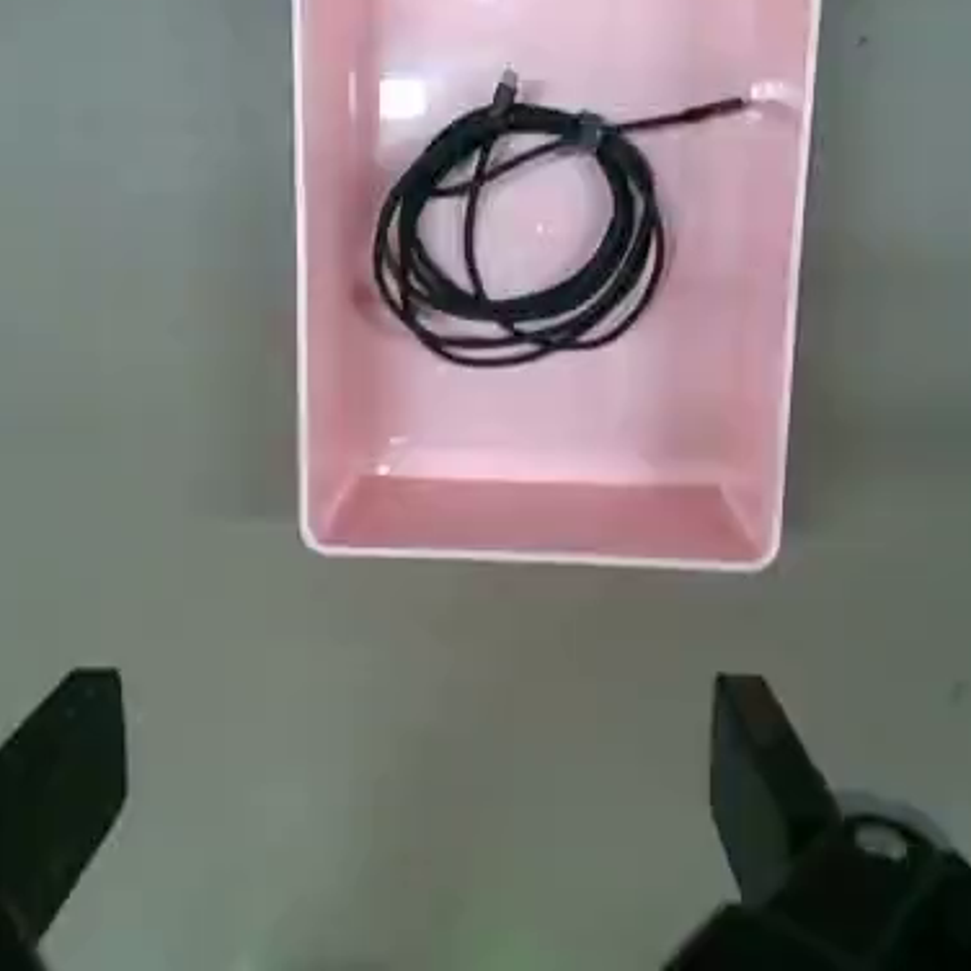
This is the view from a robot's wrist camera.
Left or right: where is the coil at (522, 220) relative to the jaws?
right
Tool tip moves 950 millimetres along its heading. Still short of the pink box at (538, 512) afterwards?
no
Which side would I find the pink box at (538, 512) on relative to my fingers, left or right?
right
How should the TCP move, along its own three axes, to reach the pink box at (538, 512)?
right by 36 millimetres / down by 84 millimetres / forward by 404 millimetres
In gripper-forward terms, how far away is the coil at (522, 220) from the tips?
437 millimetres
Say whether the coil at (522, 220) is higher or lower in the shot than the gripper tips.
higher
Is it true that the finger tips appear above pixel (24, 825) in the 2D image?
yes
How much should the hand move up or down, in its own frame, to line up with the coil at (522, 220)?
up by 80 millimetres
